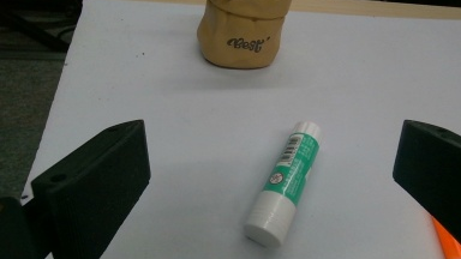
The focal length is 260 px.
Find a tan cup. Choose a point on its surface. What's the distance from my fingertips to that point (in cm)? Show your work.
Where the fingertips would meet: pixel (277, 131), depth ≈ 11.2 cm
Tan cup: pixel (240, 24), depth ≈ 22.6 cm
Ahead = object depth − fingertip depth = 22.6 − 11.2 = 11.4 cm
Right of the fingertips ≈ -2.2 cm
Down from the fingertips ≈ -9.1 cm
Straight-line distance = √(ahead² + right² + down²) = √(11.4² + (-2.2)² + (-9.1)²) = 14.8 cm
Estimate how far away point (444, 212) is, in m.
0.076
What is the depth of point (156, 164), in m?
0.187
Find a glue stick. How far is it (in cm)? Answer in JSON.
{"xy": [268, 224], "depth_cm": 15.5}
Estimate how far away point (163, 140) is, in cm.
20.1
